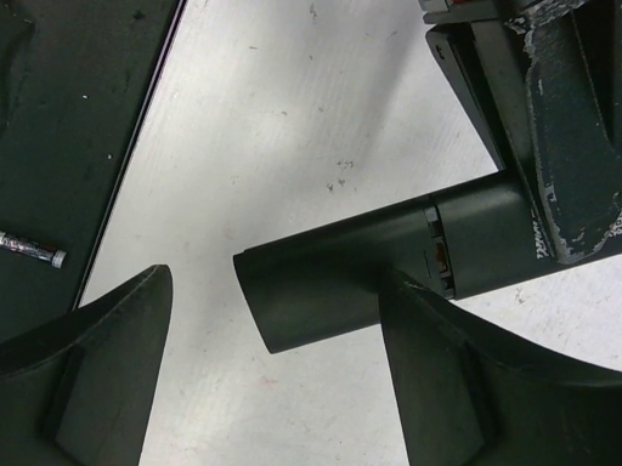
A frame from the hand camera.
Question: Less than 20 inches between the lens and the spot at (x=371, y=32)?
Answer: Yes

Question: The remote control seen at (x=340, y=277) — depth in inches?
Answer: Close to 5.9 inches.

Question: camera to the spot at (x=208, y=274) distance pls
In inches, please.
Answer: The depth is 11.3 inches.

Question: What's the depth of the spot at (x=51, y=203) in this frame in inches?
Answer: Roughly 10.2 inches.

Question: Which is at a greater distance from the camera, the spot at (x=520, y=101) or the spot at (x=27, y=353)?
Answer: The spot at (x=520, y=101) is deeper.

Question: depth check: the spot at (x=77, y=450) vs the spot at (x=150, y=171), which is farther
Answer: I'd go with the spot at (x=150, y=171).

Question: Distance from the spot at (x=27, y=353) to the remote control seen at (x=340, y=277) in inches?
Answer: Around 3.6 inches.

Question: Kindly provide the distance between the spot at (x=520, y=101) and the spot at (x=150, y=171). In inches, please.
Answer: Straight line: 8.1 inches.

